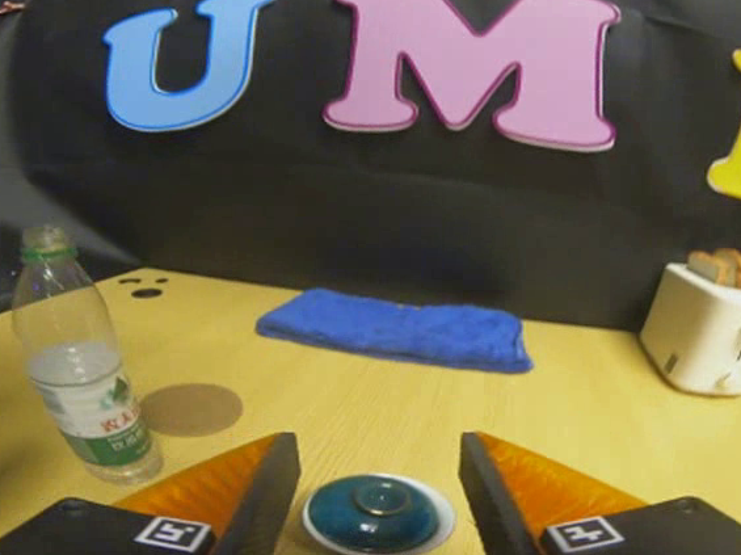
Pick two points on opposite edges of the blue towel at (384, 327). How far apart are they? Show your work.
True size ≈ 33.3 cm
Opposite edges: (266, 314), (522, 343)
Size in pixels = √((522 − 266)² + (343 − 314)²) = 258 px
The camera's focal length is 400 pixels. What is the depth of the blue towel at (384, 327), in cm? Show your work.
Distance = focal length × true size ÷ size in pixels = 400 × 33.3 ÷ 258 = 51.6 cm
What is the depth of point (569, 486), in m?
0.099
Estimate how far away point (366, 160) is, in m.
0.495
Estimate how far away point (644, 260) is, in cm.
46.4
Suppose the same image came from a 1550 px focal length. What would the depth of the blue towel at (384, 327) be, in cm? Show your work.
Distance = focal length × true size ÷ size in pixels = 1550 × 33.3 ÷ 258 = 200.1 cm
